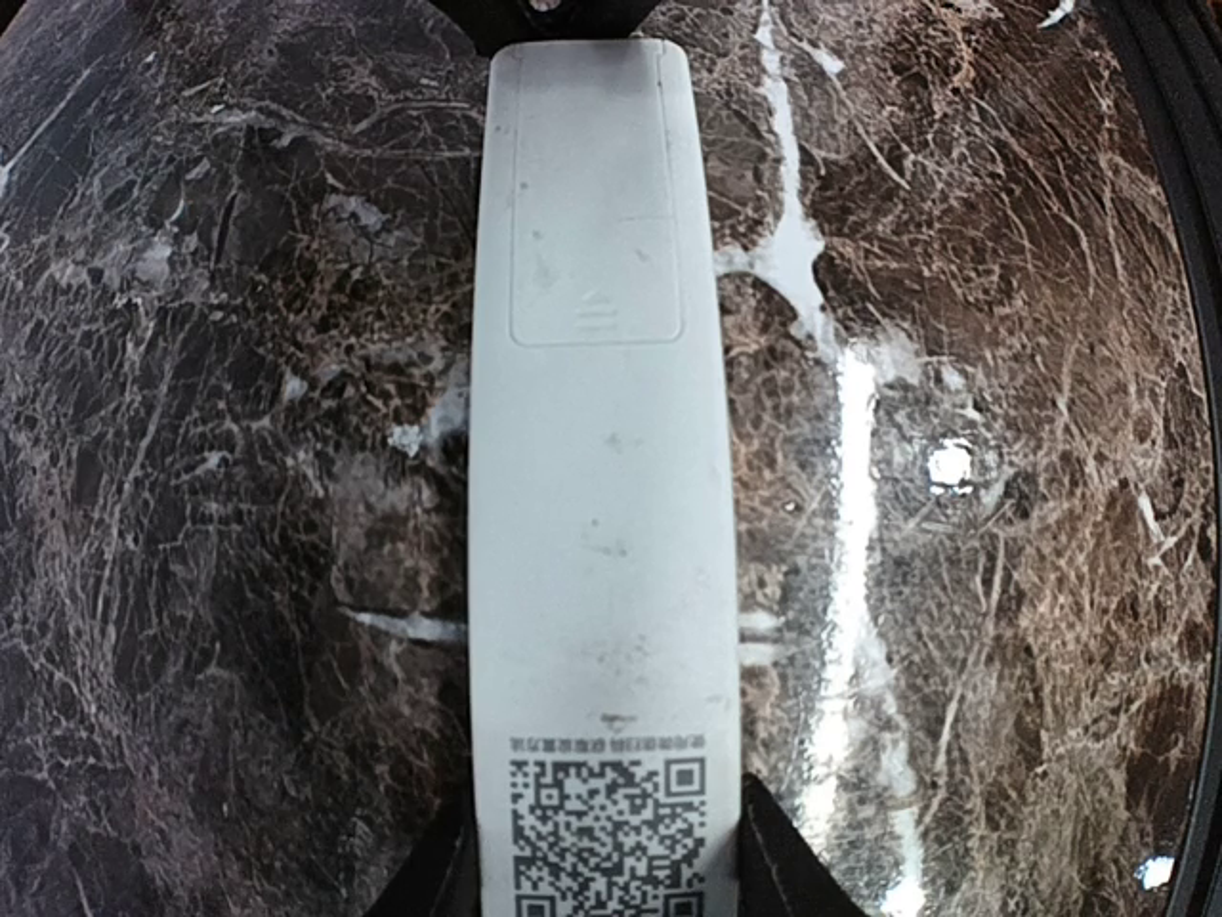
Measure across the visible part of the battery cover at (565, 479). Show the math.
True size ≈ 3.4 cm
Edge pixels: (468, 482), (730, 476)
Size in pixels = √((730 − 468)² + (482 − 476)²) = 262 px
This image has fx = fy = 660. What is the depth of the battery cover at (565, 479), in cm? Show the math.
Distance from the camera = focal length × true size / size in pixels = 660 × 3.4 / 262 = 8.6 cm
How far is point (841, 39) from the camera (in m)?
0.126
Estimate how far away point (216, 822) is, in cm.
9.4
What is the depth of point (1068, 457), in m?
0.106
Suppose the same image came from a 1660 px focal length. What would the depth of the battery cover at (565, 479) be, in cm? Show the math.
Distance from the camera = focal length × true size / size in pixels = 1660 × 3.4 / 262 = 21.5 cm
